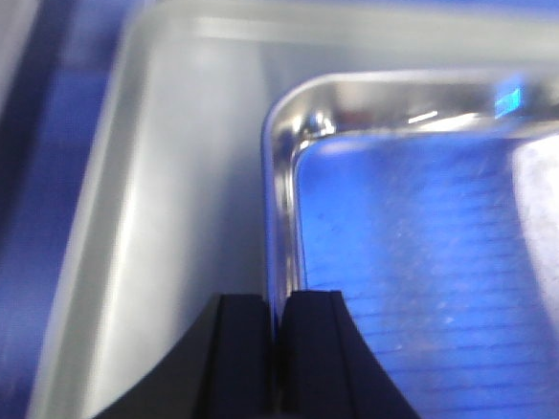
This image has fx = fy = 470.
depth at pixel (531, 232):
210mm
straight-line distance pixel (211, 34) to pixel (287, 49):
38mm
farther from lens, pixel (287, 49) or pixel (323, 416):
pixel (287, 49)
3D dist pixel (462, 24) to pixel (323, 416):
224mm
depth of pixel (468, 255):
205mm
camera depth of pixel (253, 399):
77mm
pixel (211, 34) camera distance:
226mm
